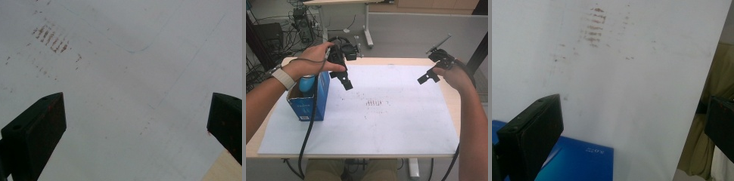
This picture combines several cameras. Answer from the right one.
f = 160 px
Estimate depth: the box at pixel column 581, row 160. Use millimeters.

Around 261 millimeters.

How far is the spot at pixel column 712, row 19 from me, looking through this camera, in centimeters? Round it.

Around 31 centimeters.

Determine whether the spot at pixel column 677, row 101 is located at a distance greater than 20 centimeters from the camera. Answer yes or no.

Yes.

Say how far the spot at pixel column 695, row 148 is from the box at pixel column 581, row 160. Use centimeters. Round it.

Around 33 centimeters.

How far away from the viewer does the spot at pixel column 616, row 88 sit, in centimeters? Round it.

Around 32 centimeters.

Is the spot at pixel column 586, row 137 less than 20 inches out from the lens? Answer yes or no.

Yes.

